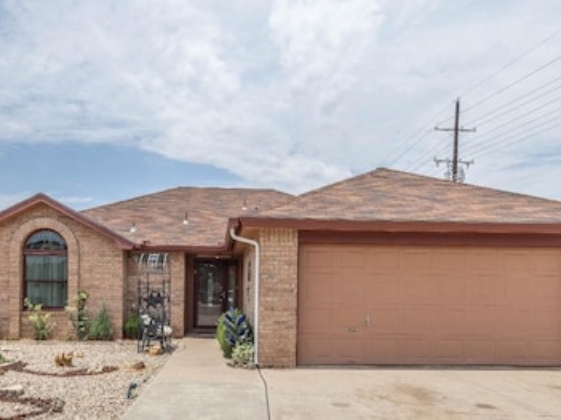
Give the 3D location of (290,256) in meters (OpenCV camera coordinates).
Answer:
(0.16, 0.80, 9.82)

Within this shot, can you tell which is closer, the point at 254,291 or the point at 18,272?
the point at 254,291

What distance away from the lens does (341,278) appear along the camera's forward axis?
33.3 ft

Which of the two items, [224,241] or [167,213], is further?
[167,213]

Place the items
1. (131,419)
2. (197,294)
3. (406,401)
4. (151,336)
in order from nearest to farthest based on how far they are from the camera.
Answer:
(131,419) → (406,401) → (151,336) → (197,294)

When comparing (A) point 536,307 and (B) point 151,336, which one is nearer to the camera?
(A) point 536,307

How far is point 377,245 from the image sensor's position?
400 inches

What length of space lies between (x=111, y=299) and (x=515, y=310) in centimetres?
944

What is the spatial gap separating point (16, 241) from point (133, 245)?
2.90m

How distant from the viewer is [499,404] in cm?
725

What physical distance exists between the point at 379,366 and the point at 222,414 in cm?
424

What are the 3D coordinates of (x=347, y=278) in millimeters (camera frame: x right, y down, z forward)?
(1191, 1226, 10145)

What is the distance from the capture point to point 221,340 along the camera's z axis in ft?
36.4

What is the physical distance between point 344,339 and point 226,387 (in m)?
2.83

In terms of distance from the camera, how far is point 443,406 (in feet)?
23.3

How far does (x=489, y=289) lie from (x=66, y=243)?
10022 millimetres

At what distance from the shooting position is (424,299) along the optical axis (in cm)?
1019

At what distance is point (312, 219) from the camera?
9.67 m

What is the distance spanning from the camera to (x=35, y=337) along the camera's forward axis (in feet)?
46.1

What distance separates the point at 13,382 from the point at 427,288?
6999 mm

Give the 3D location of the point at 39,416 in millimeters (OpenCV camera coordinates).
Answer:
(-2854, 2437, 6674)

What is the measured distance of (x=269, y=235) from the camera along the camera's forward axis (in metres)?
9.83

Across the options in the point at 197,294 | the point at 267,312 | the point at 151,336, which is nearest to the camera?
the point at 267,312
